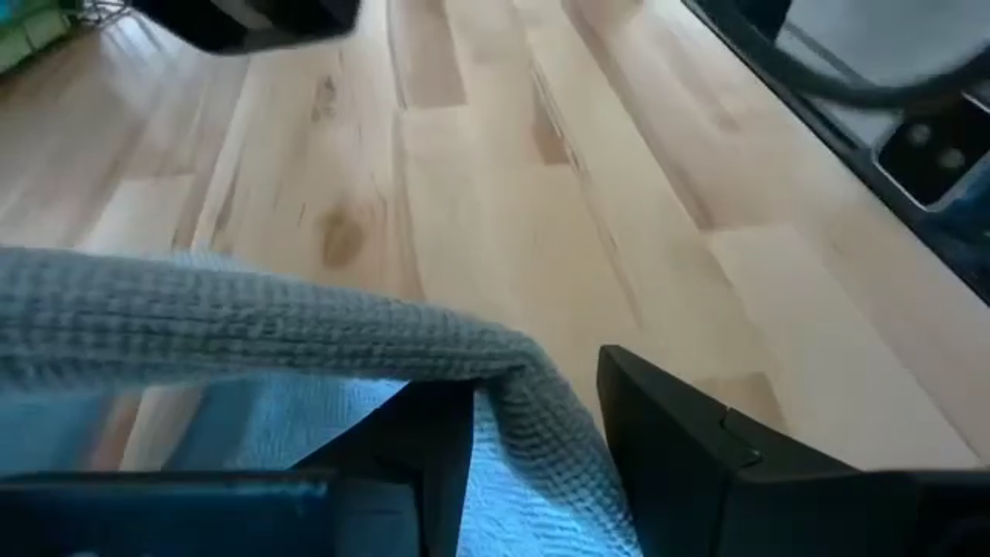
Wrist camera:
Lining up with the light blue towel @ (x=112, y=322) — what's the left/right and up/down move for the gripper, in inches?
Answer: left 2.3 inches, up 1.2 inches
